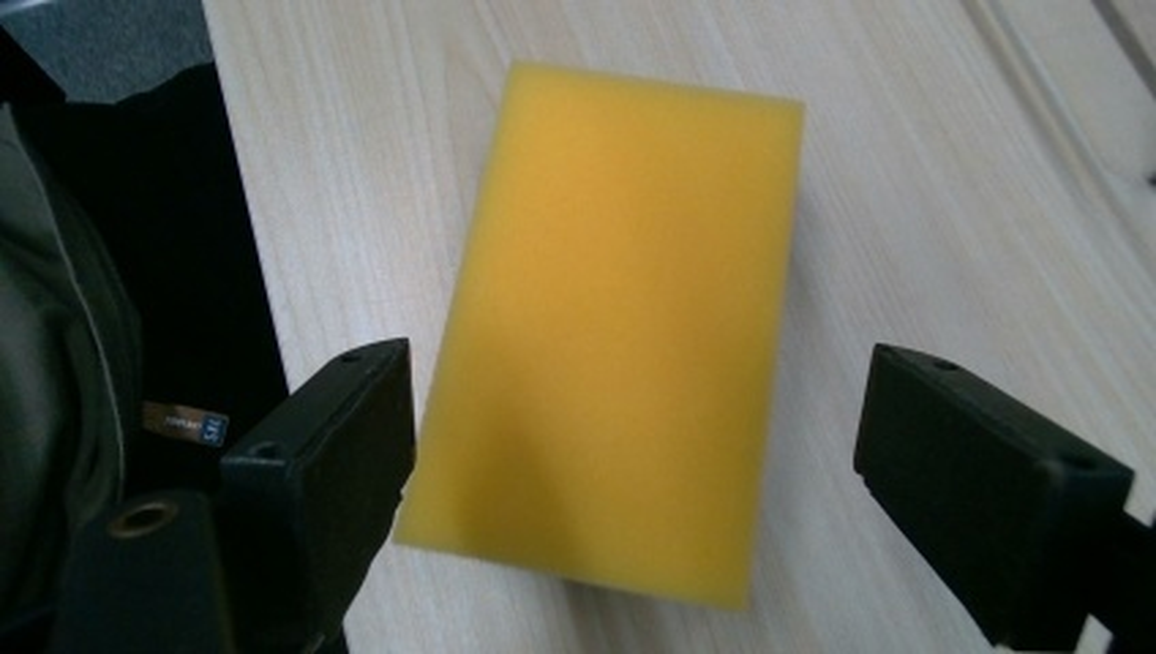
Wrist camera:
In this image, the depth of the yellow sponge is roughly 12.4 cm.
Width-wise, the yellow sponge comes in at 6.7 cm.
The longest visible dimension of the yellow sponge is 10.8 cm.
